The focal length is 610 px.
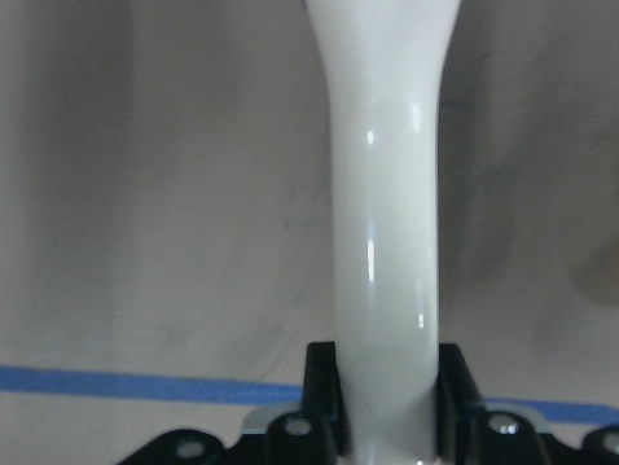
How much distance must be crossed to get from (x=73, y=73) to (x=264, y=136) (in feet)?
0.218

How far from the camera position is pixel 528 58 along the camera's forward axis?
223 millimetres

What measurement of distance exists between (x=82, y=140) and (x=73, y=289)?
0.053 m

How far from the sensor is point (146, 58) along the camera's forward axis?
0.207 metres

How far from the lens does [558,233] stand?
24.0 cm

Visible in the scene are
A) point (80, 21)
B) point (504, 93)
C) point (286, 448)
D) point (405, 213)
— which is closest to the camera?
point (286, 448)

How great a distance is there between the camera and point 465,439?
0.389ft

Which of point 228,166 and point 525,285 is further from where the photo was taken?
point 525,285

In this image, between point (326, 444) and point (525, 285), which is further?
point (525, 285)

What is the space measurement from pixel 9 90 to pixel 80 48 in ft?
0.089

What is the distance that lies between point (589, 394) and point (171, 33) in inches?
8.84

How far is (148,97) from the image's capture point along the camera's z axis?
0.210 metres

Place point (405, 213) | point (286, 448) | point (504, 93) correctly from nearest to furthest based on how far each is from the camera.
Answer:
point (286, 448), point (405, 213), point (504, 93)

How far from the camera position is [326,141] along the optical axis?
8.69 inches

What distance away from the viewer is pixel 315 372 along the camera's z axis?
14.0 centimetres

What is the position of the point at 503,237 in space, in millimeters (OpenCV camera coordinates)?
(77, 2, 238)

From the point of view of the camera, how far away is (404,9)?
0.420 ft

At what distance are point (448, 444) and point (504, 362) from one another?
131 mm

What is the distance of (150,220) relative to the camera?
0.219 m

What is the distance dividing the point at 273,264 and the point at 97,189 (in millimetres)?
67

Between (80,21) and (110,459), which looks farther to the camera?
(110,459)

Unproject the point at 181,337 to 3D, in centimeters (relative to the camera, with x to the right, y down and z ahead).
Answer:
(-4.8, 3.9, 23.0)

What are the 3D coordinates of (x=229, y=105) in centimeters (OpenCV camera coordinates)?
(-2.8, -4.4, 21.4)
